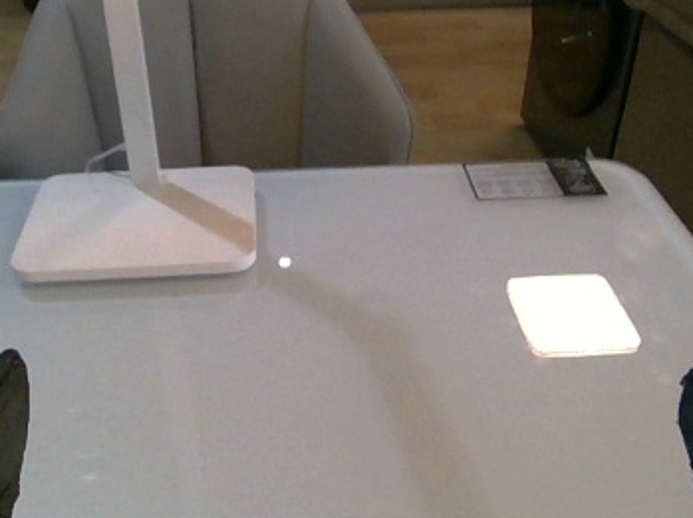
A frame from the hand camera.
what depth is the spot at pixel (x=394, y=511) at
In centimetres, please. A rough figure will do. 53 cm
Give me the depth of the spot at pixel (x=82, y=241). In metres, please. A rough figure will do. 0.73 m
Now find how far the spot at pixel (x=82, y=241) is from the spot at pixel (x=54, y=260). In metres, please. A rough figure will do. 0.04 m
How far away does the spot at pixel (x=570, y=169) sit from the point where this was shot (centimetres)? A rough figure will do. 89 cm
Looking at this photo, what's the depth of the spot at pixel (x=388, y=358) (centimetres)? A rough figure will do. 64 cm
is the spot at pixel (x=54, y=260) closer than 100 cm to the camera yep
